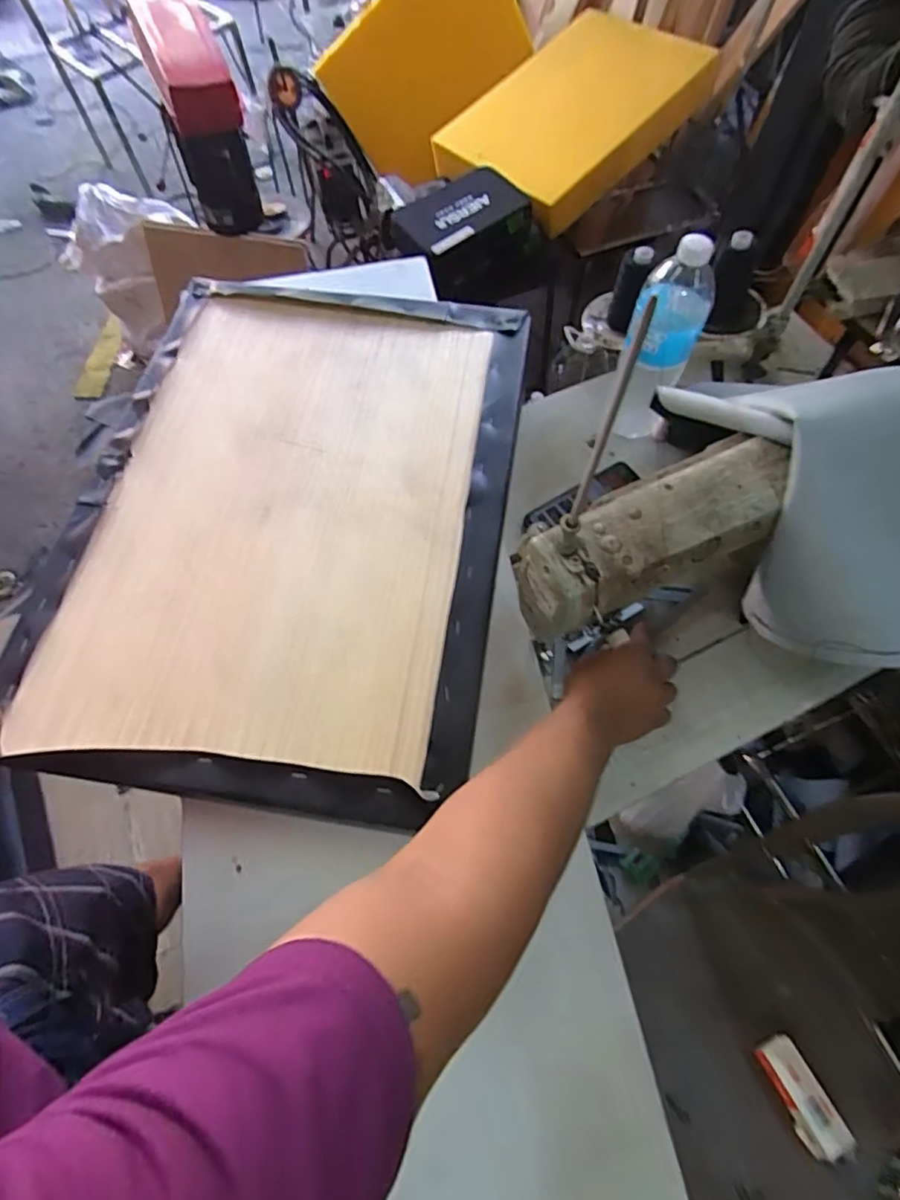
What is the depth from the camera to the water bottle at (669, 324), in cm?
68.2
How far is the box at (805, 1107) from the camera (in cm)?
71.4
